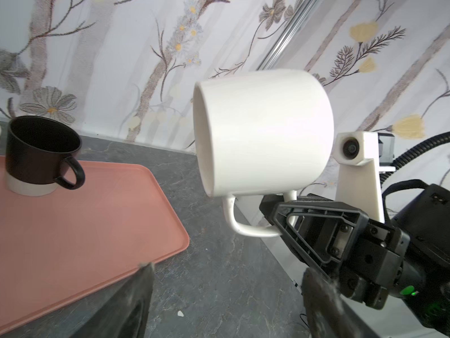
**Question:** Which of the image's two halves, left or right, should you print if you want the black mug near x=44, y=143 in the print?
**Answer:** left

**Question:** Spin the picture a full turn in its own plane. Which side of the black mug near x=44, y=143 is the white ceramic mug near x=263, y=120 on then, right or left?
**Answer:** right

